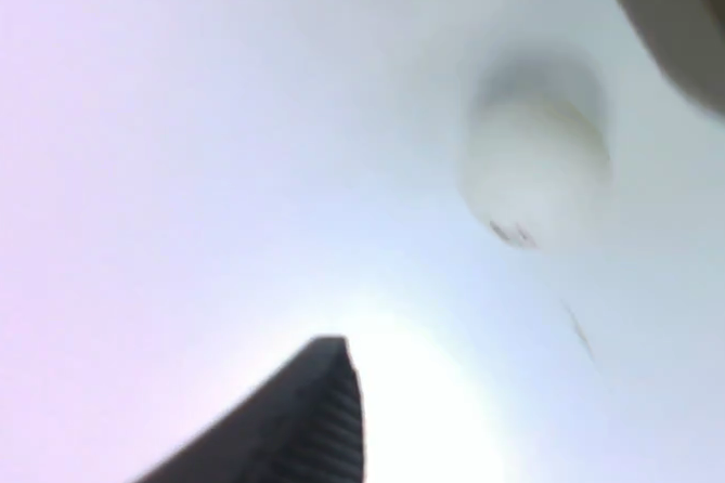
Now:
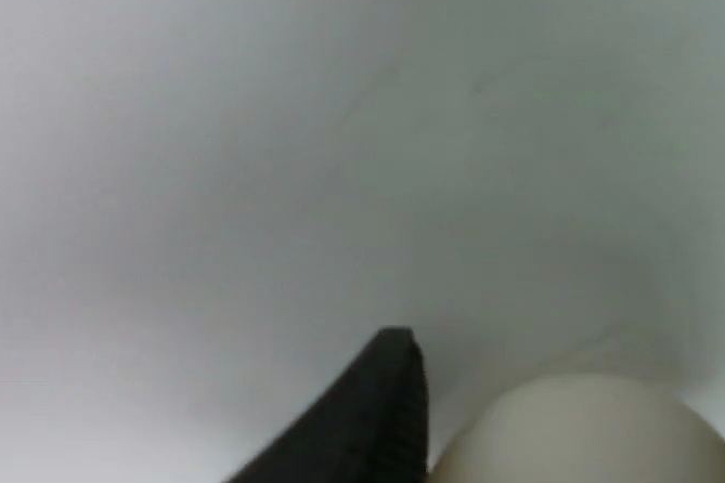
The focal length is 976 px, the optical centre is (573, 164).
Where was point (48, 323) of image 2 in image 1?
[223, 155]
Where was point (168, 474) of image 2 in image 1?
[276, 226]
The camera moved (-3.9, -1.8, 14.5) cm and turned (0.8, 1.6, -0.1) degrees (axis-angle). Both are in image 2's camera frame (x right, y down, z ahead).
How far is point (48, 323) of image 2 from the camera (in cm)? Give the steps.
Same point in image 1: (223, 155)
Lens distortion: small
Without the rotation = (223, 155) rotated by (-0.8, -1.6, 0.1) degrees = (192, 168)
Parallax in y = 168 − 323 = -155 px
Pixels from centre = 168 − 164 = 4 px
Depth = (focal length × move down − pixels from centre × move ahead) / parallax = (976 × (-1.8) − 4 × 14.5) / (-155) = (-1756.8 − 58) / (-155) = -1814.8 / (-155) = 11.7 cm
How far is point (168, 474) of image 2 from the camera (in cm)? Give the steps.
Same point in image 1: (276, 226)
Lens distortion: small
Without the rotation = (276, 226) rotated by (-0.8, -1.6, 0.1) degrees = (246, 240)
Parallax in y = 240 − 474 = -234 px
Pixels from centre = 240 − 164 = 76 px
Depth = (focal length × move down − pixels from centre × move ahead) / parallax = (976 × (-1.8) − 76 × 14.5) / (-234) = (-1756.8 − 1102) / (-234) = -2858.8 / (-234) = 12.2 cm
